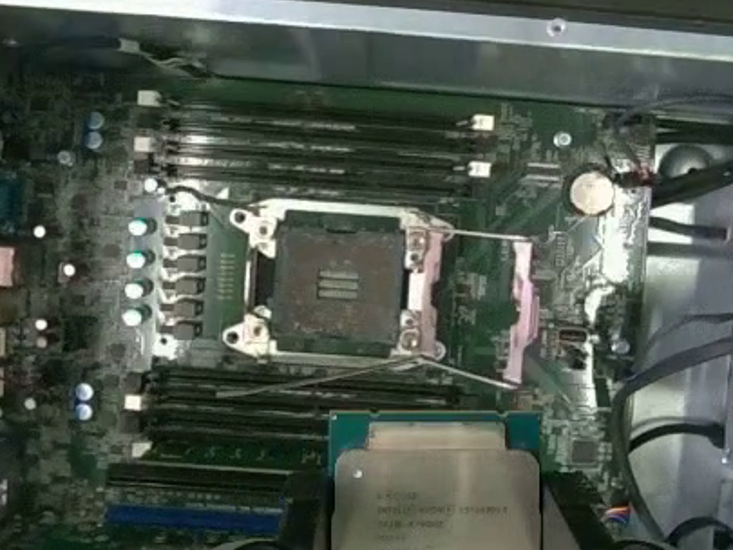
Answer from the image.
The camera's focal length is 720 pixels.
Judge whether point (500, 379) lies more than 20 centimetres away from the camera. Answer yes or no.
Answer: yes
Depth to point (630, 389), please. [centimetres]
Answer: about 31.5 centimetres
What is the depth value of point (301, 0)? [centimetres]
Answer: about 17.9 centimetres
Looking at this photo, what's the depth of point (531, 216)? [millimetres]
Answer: about 335 millimetres
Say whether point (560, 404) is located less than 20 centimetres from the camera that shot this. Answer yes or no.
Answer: no
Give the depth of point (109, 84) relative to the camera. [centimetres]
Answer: about 33.2 centimetres
